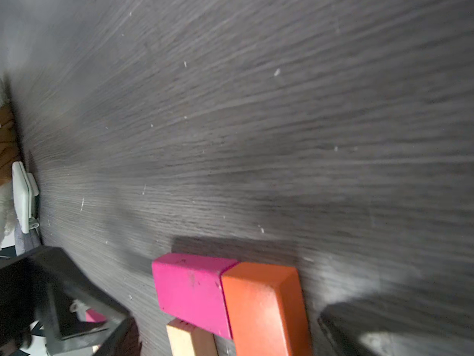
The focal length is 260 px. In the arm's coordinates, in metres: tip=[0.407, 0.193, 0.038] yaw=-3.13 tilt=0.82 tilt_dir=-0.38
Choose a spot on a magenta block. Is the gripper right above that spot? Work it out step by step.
Magenta block: pixel (191, 288)
Where the gripper would land: (245, 318)
Error right in the picture: about -0.034 m
Error up in the picture: about -0.003 m
Picture right, in the arm's axes = (cos(yaw), sin(yaw)) = (cos(-3.13), sin(-3.13)) = (-1.000, -0.012)
Picture up, in the arm's axes = (-sin(yaw), cos(yaw)) = (0.012, -1.000)
Move = error right * picture right + error up * picture up = -0.034 * (-1.000, -0.012) + (-0.003) * (0.012, -1.000) = (0.034, 0.003) m
Target = tip + move = (0.407, 0.193) + (0.034, 0.003) = (0.441, 0.196) m
Length of the move = sqrt(0.034^2 + 0.003^2) = 0.034 m
Lined up (within 0.02 m)? 0.034 >= 0.02, so no
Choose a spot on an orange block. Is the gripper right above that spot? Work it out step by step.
Orange block: pixel (270, 332)
Where the gripper would land: (245, 318)
Error right in the picture: about 0.012 m
Error up in the picture: about 0.001 m
Picture right, in the arm's axes = (cos(yaw), sin(yaw)) = (cos(-3.13), sin(-3.13)) = (-1.000, -0.012)
Picture up, in the arm's axes = (-sin(yaw), cos(yaw)) = (0.012, -1.000)
Move = error right * picture right + error up * picture up = 0.012 * (-1.000, -0.012) + 0.001 * (0.012, -1.000) = (-0.012, -0.001) m
Target = tip + move = (0.407, 0.193) + (-0.012, -0.001) = (0.395, 0.192) m
Length of the move = sqrt((-0.012)^2 + (-0.001)^2) = 0.012 m
Lined up (within 0.02 m)? 0.012 < 0.02, so yes
